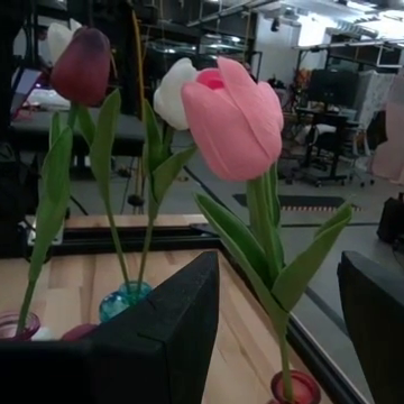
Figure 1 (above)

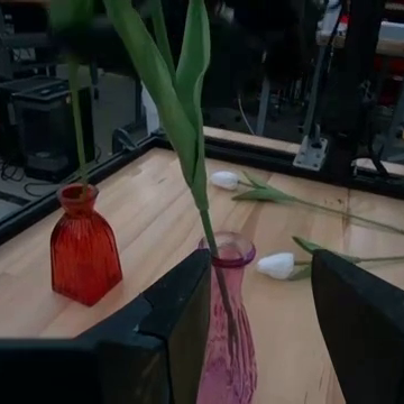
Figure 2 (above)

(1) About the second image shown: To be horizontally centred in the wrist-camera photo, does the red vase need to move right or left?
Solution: Right
